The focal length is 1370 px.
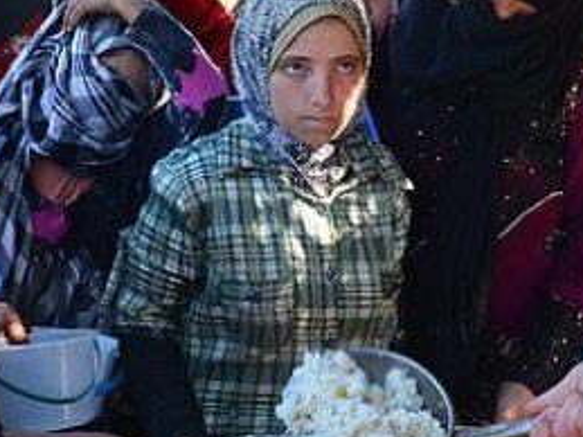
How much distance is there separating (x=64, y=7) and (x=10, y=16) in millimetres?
1762

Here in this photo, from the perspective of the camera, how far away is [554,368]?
3324mm

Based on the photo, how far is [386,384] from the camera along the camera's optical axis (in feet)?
7.85

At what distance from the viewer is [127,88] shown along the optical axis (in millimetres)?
3304

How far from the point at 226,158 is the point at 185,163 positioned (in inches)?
3.6

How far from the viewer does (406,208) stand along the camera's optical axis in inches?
125

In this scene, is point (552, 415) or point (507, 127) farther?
point (507, 127)

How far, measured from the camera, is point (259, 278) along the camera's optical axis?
2.94 m

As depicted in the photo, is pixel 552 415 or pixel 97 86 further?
pixel 97 86

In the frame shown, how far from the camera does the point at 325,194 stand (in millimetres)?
3052

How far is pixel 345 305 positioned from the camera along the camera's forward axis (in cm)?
302

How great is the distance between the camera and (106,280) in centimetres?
326

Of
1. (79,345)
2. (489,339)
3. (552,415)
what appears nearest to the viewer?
(552,415)

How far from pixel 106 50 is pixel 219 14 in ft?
3.03

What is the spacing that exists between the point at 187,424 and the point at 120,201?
0.72 meters

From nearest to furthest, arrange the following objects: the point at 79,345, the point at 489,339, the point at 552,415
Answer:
1. the point at 552,415
2. the point at 79,345
3. the point at 489,339

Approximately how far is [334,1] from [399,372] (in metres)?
1.05

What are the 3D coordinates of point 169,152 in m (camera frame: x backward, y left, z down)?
(-3.27, 0.29, -0.16)

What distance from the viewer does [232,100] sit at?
3450mm

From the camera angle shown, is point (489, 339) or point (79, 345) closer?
point (79, 345)

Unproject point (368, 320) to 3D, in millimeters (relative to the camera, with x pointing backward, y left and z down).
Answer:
(-3058, -171, 229)

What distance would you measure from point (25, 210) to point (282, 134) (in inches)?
26.6

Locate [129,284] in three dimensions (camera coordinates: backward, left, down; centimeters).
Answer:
(-297, 35, 14)
